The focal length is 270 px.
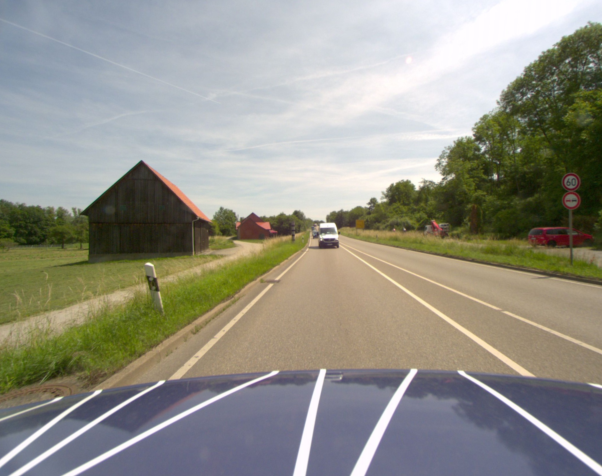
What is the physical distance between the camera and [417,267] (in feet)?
38.1

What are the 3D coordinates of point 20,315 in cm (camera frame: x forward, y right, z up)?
(1070, -1004, -279)

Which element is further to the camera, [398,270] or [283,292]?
[398,270]

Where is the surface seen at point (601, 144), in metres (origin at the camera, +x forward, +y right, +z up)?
(24.37, 30.31, 9.40)

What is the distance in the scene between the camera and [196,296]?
21.0ft

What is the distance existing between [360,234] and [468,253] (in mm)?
45816

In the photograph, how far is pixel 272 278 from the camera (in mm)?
10226

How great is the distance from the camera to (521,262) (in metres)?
9.76

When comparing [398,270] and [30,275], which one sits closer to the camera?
[398,270]

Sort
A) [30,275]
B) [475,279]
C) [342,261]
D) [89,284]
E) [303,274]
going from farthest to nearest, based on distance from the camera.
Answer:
1. [30,275]
2. [89,284]
3. [342,261]
4. [303,274]
5. [475,279]

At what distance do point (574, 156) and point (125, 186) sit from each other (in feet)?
161

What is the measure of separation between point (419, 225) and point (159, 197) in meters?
45.1

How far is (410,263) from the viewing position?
13.0m

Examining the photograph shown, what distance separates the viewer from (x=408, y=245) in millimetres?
22993

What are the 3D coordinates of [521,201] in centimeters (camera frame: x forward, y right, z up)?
(4405, 3904, 632)

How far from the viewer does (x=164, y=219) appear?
31.7 m

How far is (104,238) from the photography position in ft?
101

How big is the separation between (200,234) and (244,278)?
98.7ft

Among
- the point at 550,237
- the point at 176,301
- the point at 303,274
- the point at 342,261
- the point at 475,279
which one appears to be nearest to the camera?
the point at 176,301

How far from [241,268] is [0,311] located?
30.5 ft

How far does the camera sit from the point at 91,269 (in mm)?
25876

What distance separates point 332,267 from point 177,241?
81.4ft

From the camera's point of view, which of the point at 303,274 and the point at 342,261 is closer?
the point at 303,274
